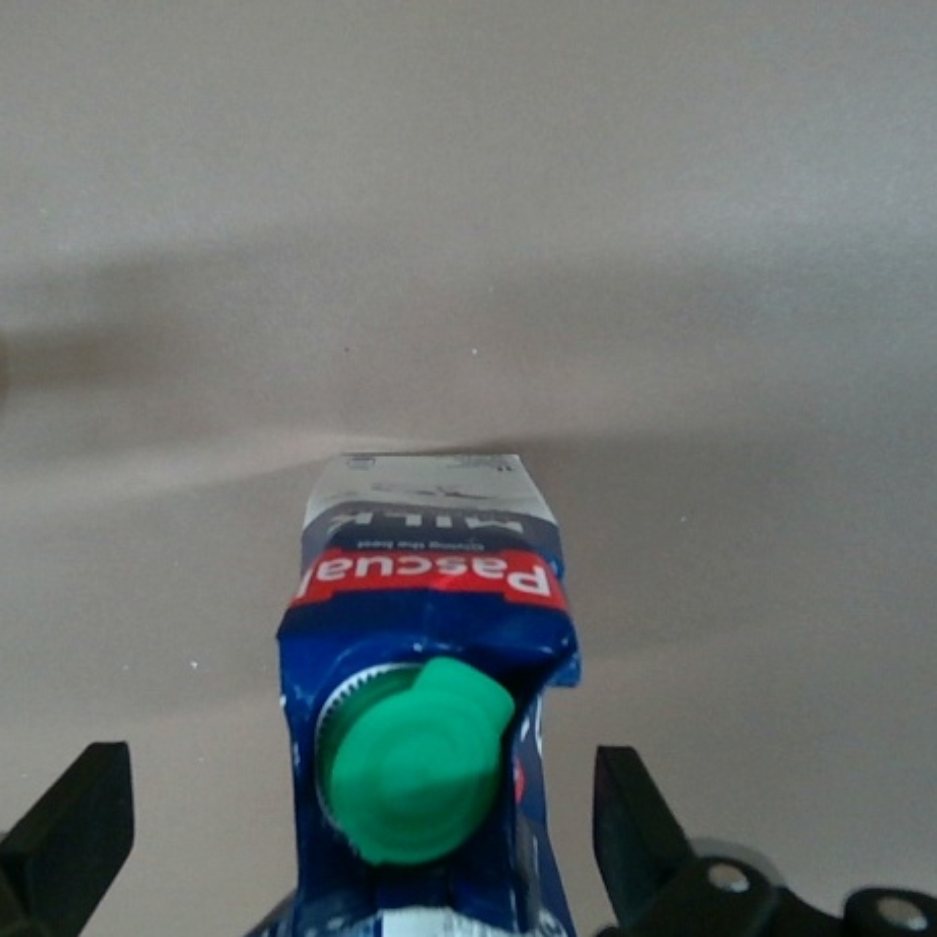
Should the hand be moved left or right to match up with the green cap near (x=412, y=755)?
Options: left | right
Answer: right
